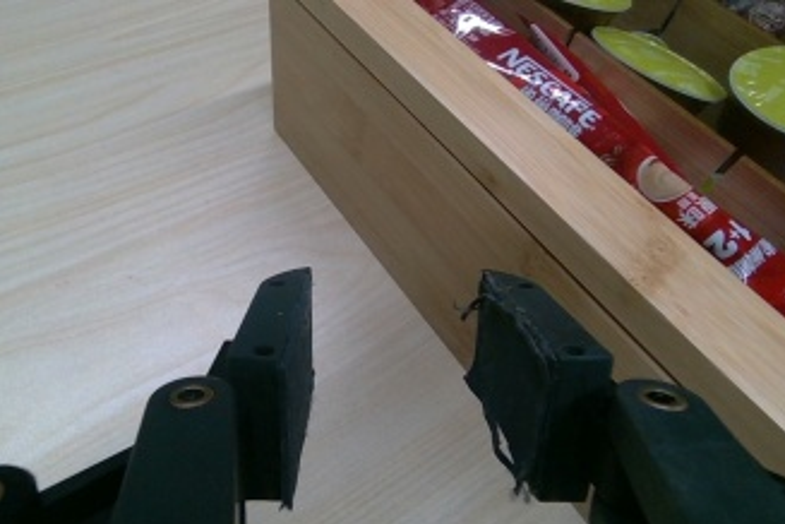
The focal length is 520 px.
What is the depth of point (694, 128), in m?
0.163
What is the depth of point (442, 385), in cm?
19.0
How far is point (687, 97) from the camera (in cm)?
17.3
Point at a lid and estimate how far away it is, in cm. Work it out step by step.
Position in the image: (644, 54)
Endpoints: (600, 27), (721, 100)
Apparent size = √((721 - 600)² + (100 - 27)²) = 141 px
Actual size ≈ 5.0 cm
Distance = focal length × actual size / apparent size = 520 × 5.0 / 141 = 18.4 cm
